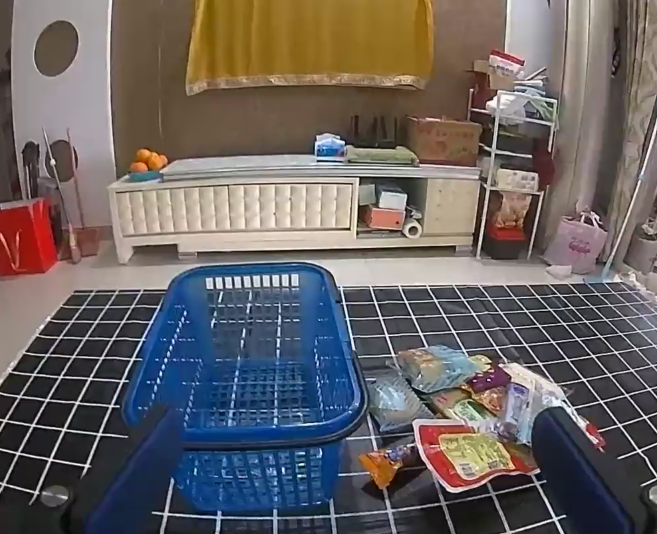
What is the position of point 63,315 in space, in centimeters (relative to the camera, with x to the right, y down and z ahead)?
(-45.7, 7.6, 59.6)

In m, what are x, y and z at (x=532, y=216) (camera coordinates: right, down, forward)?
(1.011, -0.260, 1.859)

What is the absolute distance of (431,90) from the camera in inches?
76.12

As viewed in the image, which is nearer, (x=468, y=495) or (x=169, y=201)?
(x=468, y=495)

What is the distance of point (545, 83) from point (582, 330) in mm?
1694

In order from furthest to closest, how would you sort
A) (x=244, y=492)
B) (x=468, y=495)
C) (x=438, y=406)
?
1. (x=438, y=406)
2. (x=468, y=495)
3. (x=244, y=492)

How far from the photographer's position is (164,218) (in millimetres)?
1754

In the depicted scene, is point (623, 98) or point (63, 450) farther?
point (623, 98)

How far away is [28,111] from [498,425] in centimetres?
251.9

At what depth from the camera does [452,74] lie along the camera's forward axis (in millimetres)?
1903

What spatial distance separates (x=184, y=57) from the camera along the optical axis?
1.776 metres

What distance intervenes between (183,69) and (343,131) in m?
0.886

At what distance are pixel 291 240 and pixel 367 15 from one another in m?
1.149

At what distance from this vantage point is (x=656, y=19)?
1.252 m

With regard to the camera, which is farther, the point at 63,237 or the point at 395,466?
the point at 63,237

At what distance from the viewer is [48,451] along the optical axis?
0.342 m

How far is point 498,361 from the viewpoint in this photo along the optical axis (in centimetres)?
50.8

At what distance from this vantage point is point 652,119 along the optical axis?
4.951 feet

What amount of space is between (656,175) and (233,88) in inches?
92.17

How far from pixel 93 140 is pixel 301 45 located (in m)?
1.190

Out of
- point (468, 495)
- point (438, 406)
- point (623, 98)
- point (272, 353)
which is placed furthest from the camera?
point (623, 98)

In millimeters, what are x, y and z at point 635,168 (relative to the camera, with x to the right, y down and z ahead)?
(1564, -535, 1629)

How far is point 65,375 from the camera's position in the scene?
1.516 ft
